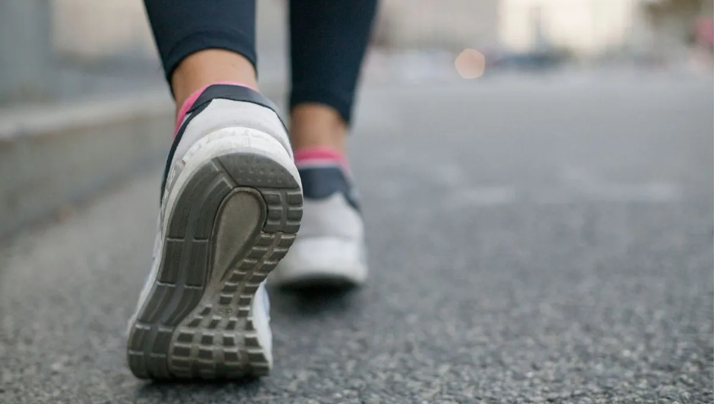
(1) depth from camera for the spot at (183,271)
Measure in cm.
Solution: About 109.0 centimeters.
(2) Compare the depth of the sneaker on the ground near (218,240) and the spot at (297,295). Which is farther?
Solution: That's the spot at (297,295).
(3) How far back from the lens is the leg cuff of legging near (208,43)? Measure in cm.
Solution: The leg cuff of legging near (208,43) sits about 115.4 centimeters away.
(4) Are the camera and the spot at (221,120) separated by more than 210 centimeters? (yes/no)
Solution: No
(5) How far back from the lens is the spot at (319,79)? Measure in cm.
Solution: About 143.7 centimeters from the camera.
(6) Distance of the spot at (297,295) relative to the sneaker on the ground near (218,240)? Measure in cm.
Solution: Roughly 41.2 centimeters.
